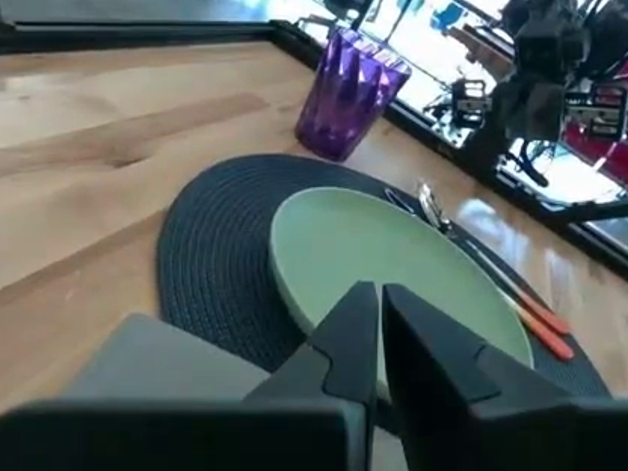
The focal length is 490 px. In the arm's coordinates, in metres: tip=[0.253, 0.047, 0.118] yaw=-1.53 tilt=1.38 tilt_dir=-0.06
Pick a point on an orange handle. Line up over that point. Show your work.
Orange handle: pixel (545, 334)
Spot straight below the gripper: below the image
Offset right in the image ≈ 0.266 m
Offset up in the image ≈ 0.231 m
Image right, in the arm's axes = (cos(yaw), sin(yaw)) = (cos(-1.53), sin(-1.53)) = (0.041, -0.999)
Image up, in the arm's axes = (-sin(yaw), cos(yaw)) = (0.999, 0.041)
Move = offset right · image right + offset up · image up = 0.266 · (0.041, -0.999) + 0.231 · (0.999, 0.041) = (0.242, -0.256) m
New position = tip + move = (0.253, 0.047) + (0.242, -0.256) = (0.495, -0.209) m
Length of the move = √(0.242² + (-0.256)²) = 0.352 m
Lined up before moving (within 0.02 m)? 0.352 ≥ 0.02, so no
